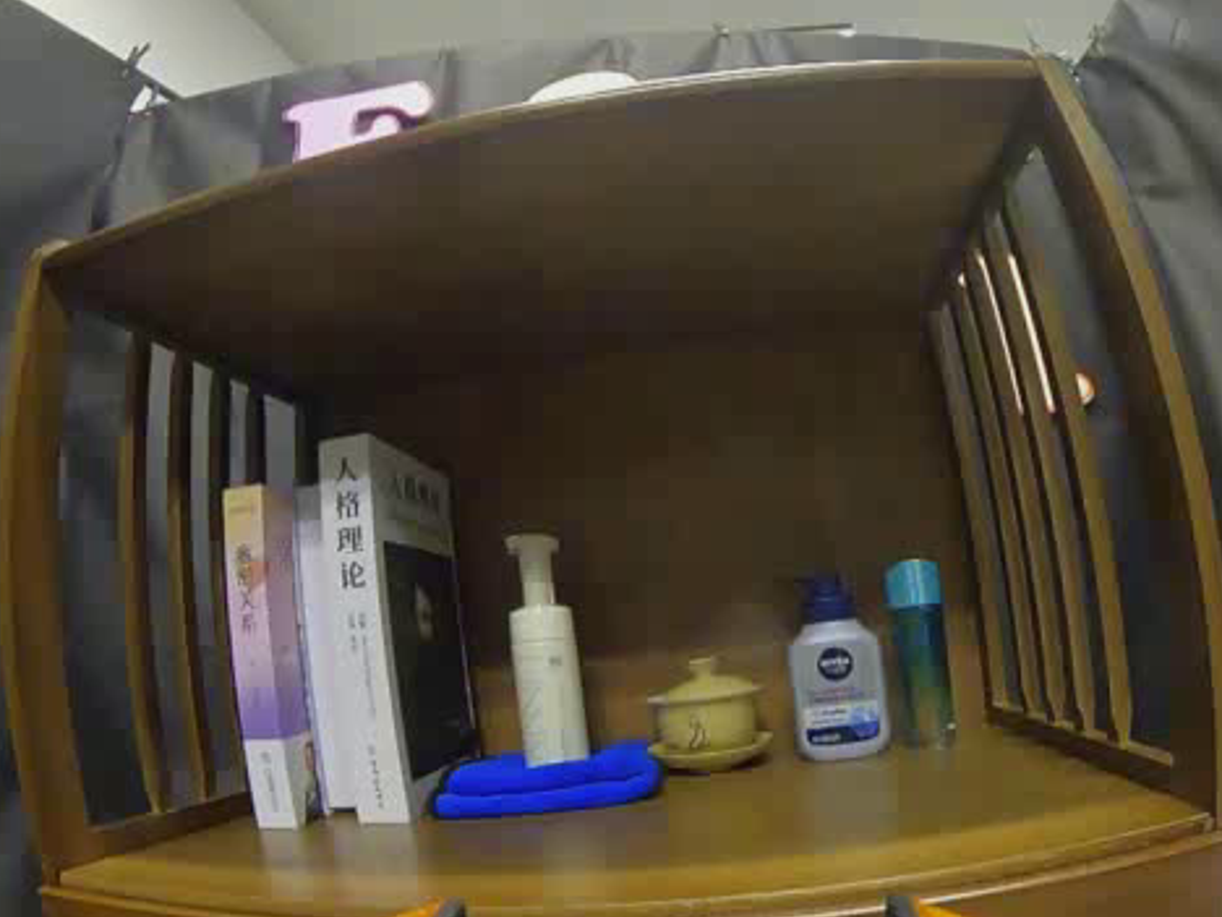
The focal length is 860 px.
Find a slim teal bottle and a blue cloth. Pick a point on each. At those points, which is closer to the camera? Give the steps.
Slim teal bottle: pixel (917, 596), depth ≈ 54.9 cm
Blue cloth: pixel (617, 779), depth ≈ 48.9 cm
Comparison: 48.9 < 54.9
Closer: blue cloth
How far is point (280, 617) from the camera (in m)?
0.48
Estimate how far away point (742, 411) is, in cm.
66.3
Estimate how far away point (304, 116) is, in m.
1.00
